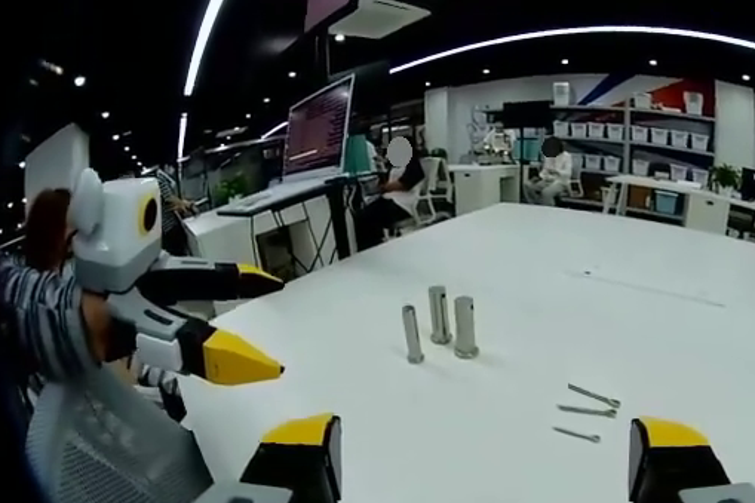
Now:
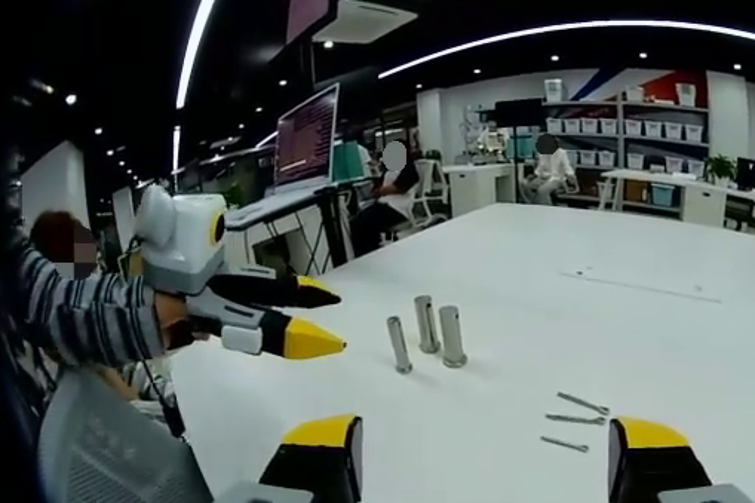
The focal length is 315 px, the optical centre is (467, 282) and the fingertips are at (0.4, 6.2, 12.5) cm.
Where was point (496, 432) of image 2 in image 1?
[508, 422]
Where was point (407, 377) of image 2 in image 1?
[418, 367]
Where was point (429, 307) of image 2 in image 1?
[443, 298]
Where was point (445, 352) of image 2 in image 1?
[457, 343]
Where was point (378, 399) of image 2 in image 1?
[389, 389]
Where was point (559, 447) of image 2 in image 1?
[570, 437]
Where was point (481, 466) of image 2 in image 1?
[493, 456]
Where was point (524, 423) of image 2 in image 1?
[535, 415]
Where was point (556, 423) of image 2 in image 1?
[568, 414]
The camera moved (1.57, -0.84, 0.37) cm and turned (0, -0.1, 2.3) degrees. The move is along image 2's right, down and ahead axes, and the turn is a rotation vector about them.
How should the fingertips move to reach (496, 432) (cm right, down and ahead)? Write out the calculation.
Match in image 1: (508, 422)
Lens distortion: too large to triangulate
Depth by eye ≈ 24.3 cm
Right of the camera ≈ 2.4 cm
Down from the camera ≈ 12.7 cm
Offset = (right, down, depth) - fingertips = (2.4, 12.7, 24.3) - (0.4, 6.2, 12.5) = (2.0, 6.5, 11.8) cm
Is that point where the fingertips would close? no
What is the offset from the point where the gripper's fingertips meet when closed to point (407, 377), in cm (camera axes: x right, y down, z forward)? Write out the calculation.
Match in image 1: (418, 367)
Lens distortion: too large to triangulate
Depth by eye ≈ 31.8 cm
Right of the camera ≈ -6.4 cm
Down from the camera ≈ 10.1 cm
Offset = (right, down, depth) - fingertips = (-6.4, 10.1, 31.8) - (0.4, 6.2, 12.5) = (-6.8, 3.9, 19.3) cm
Is that point where the fingertips would close? no
